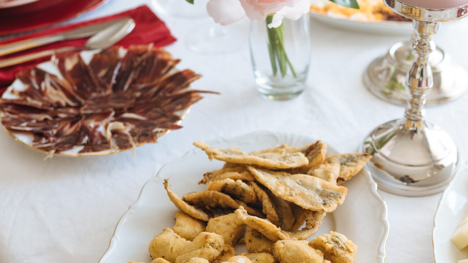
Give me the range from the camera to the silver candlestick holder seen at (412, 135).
The photo places the silver candlestick holder seen at (412, 135) at a depth of 884 mm.
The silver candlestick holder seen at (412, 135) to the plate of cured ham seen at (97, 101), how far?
The estimated distance from the plate of cured ham seen at (97, 101) to the silver candlestick holder seen at (412, 135) is 325 mm.
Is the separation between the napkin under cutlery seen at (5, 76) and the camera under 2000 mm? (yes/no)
Yes.
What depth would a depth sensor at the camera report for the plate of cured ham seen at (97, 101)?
The plate of cured ham seen at (97, 101) is at a depth of 953 mm.
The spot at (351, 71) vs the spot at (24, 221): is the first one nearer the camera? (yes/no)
No.
